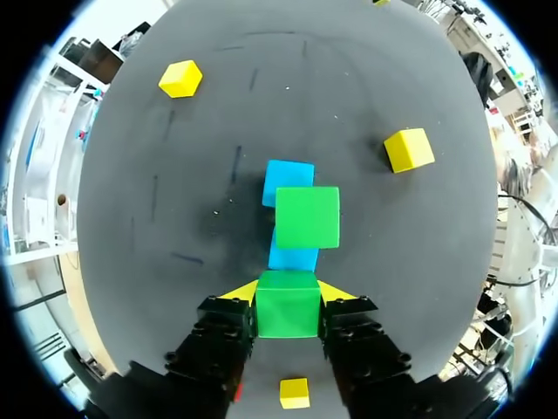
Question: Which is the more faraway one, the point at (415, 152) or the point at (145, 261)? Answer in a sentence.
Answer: It would be the point at (145, 261).

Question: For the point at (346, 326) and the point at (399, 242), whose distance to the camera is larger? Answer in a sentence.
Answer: I think the point at (399, 242).

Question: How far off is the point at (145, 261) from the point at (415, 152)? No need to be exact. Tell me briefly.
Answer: Just about 11in.

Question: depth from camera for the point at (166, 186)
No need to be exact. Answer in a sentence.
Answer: It's 6in away.

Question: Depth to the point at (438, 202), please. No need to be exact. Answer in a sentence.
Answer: I'd estimate 6in.

